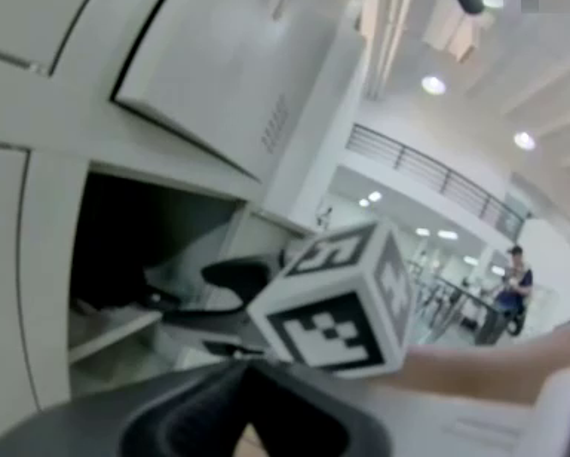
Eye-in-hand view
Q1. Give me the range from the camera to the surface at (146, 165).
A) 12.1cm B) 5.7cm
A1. A

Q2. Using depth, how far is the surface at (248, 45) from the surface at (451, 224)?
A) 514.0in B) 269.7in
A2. B

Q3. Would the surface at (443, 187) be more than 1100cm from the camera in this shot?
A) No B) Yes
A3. A

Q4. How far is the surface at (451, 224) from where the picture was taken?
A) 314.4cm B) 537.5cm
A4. B

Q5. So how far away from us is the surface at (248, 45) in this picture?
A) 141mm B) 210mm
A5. A

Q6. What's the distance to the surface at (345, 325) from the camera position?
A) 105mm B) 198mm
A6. A

